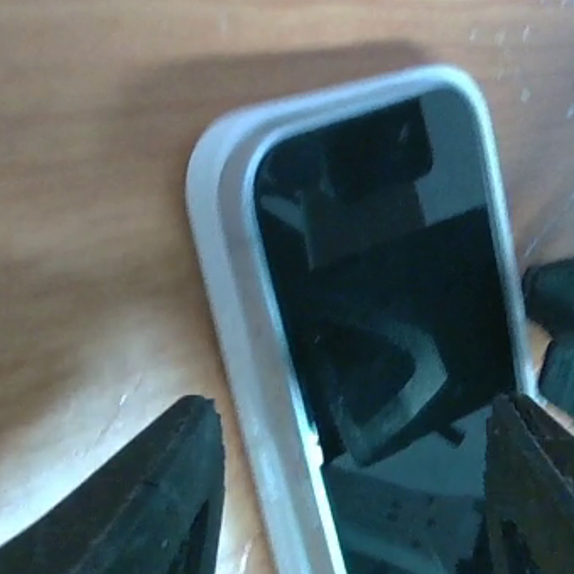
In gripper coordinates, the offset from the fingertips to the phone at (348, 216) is 0.00m to the left, 0.02m up and 0.04m forward.
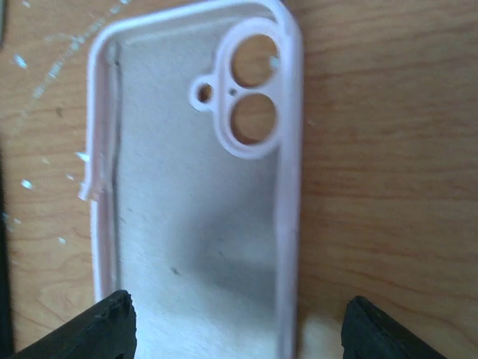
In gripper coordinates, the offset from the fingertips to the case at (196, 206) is 0.02m to the left, 0.02m up and 0.03m forward.
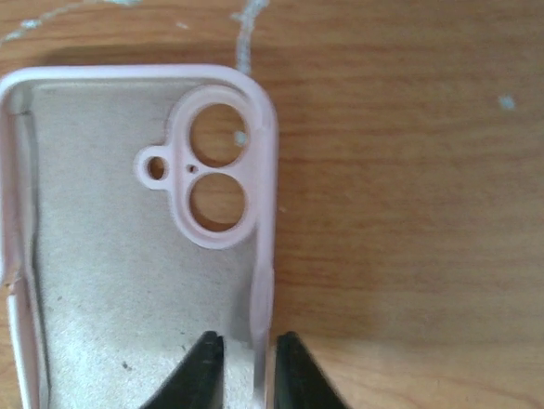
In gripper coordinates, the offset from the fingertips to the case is 0.04m to the left, 0.01m up and 0.02m forward.
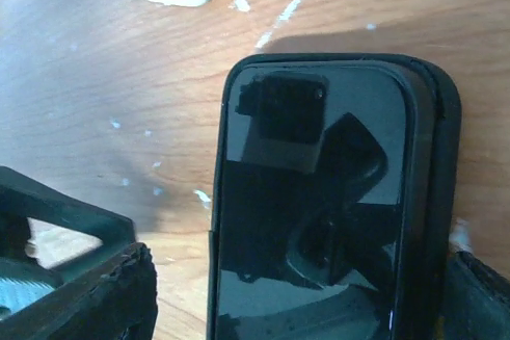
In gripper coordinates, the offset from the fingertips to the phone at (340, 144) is 0.01m to the right, 0.02m up and 0.02m forward.
